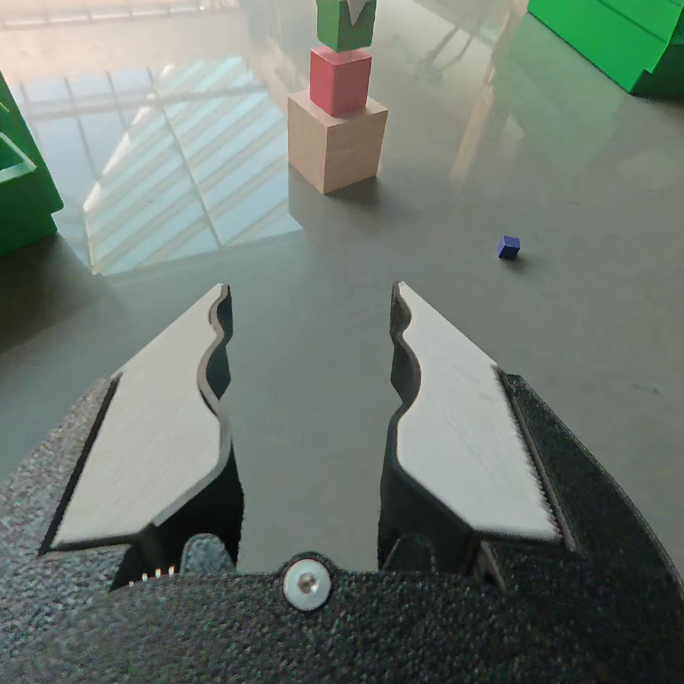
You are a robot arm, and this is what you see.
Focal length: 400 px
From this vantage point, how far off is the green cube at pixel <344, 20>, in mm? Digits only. 224
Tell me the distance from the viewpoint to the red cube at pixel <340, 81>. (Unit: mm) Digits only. 246
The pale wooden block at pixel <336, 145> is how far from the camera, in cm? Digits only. 26.7
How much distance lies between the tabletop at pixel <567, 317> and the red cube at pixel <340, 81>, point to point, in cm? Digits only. 19.8
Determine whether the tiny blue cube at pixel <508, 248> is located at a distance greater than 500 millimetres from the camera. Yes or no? no
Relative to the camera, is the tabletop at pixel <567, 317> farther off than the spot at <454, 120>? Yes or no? no
